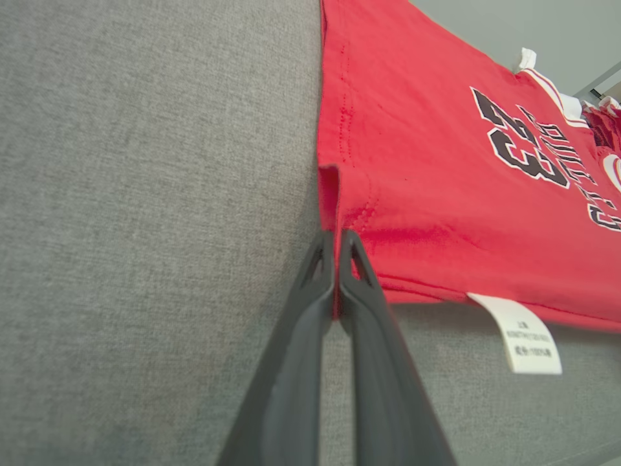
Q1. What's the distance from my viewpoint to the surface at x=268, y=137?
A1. 5.4 inches

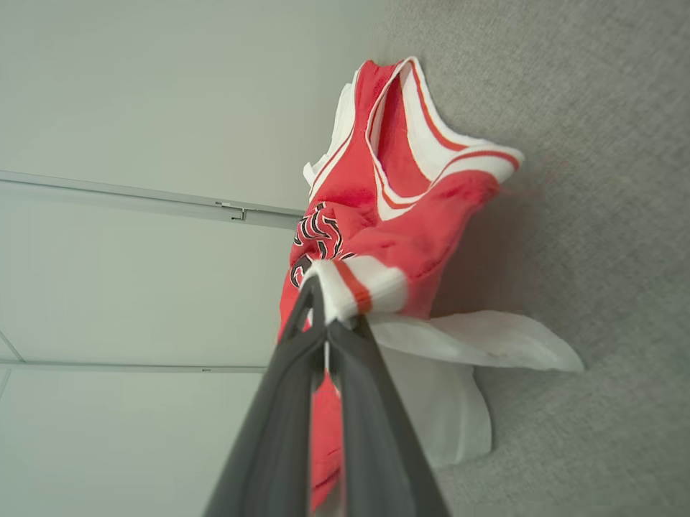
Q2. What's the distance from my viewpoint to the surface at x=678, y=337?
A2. 4.3 inches

